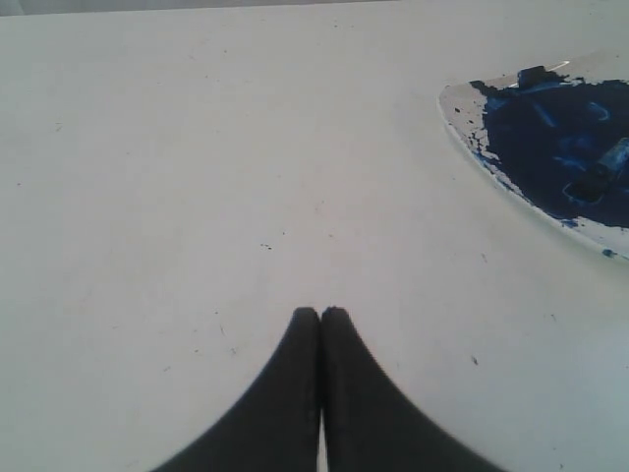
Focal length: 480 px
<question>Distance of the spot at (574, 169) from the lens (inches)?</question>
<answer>14.3</answer>
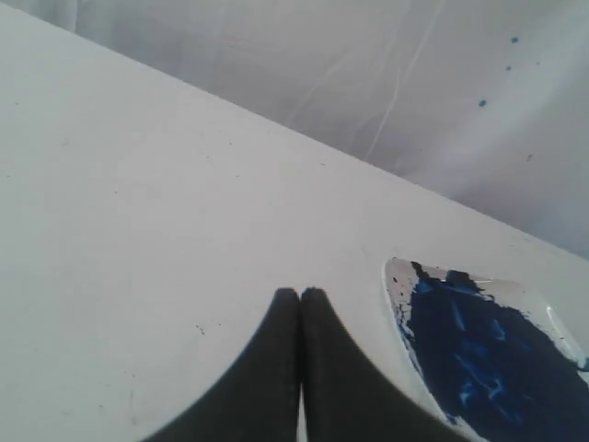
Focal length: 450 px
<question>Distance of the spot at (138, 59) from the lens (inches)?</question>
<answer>31.6</answer>
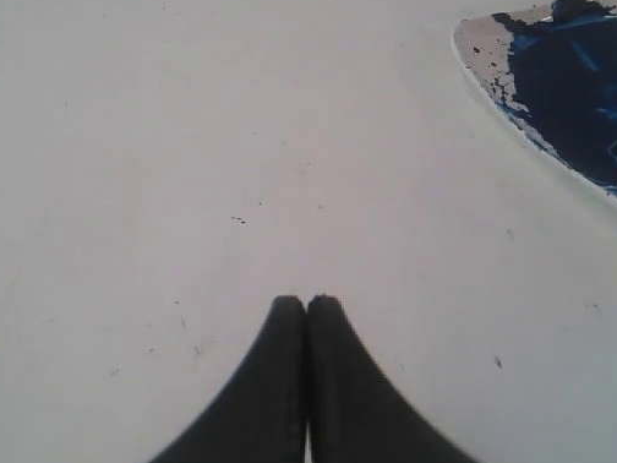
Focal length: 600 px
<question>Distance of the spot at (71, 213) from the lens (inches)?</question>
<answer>13.1</answer>
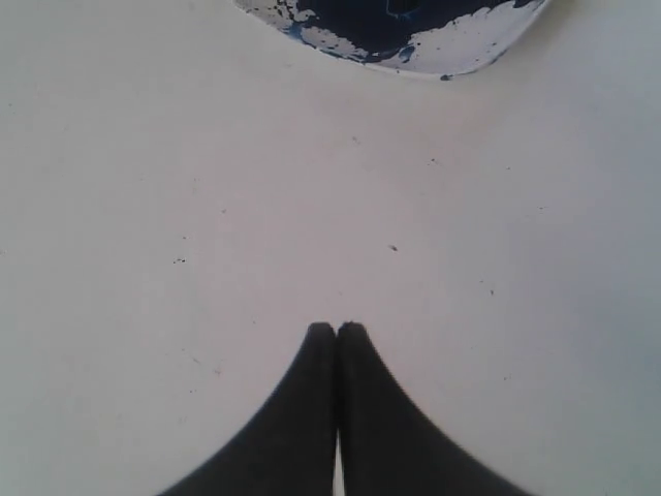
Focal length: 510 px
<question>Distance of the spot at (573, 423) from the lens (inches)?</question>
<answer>9.4</answer>
